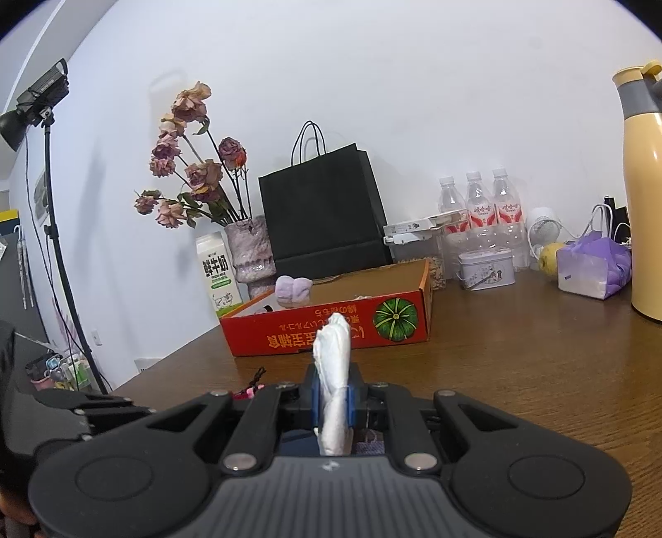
Prompt: Hey, which is nearer the camera, the crumpled white tissue at pixel [333, 373] or point [253, 104]?
Response: The crumpled white tissue at pixel [333, 373] sits closer.

Prompt: Is point [103, 368] nearer the camera than point [298, 413], or is it the reverse?
Response: I'd say point [298, 413].

Prompt: what depth is point [450, 174] at
Answer in centimetres.
Response: 60.8 cm.

Prompt: Range to point [128, 264]? Answer in centimetres.
Response: The depth is 104.6 cm.

Prompt: Quick one: point [519, 330] or point [68, 321], which is farther out from the camera?
Response: Farther: point [68, 321]

